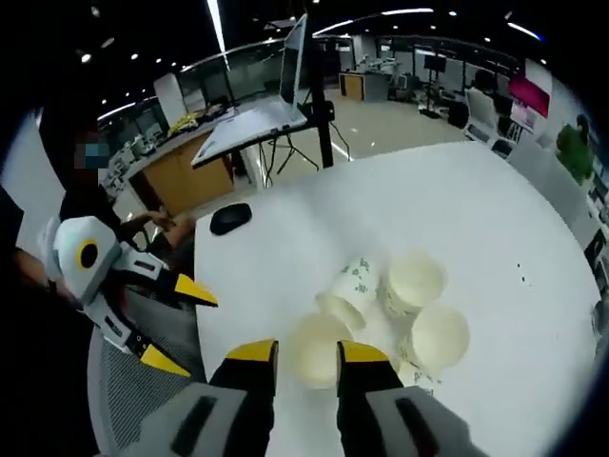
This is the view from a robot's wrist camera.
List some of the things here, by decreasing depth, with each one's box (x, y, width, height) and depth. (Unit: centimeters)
wooden cabinet: [340, 73, 24, 28], 314.1 cm
wooden cabinet: [143, 133, 90, 83], 150.8 cm
black computer mouse: [209, 203, 43, 32], 40.9 cm
white paper cup: [316, 256, 65, 74], 21.8 cm
white paper cup: [379, 251, 68, 66], 19.8 cm
white paper cup: [287, 313, 65, 75], 17.6 cm
white paper cup: [399, 305, 70, 72], 15.5 cm
white paper cup: [397, 360, 41, 35], 15.0 cm

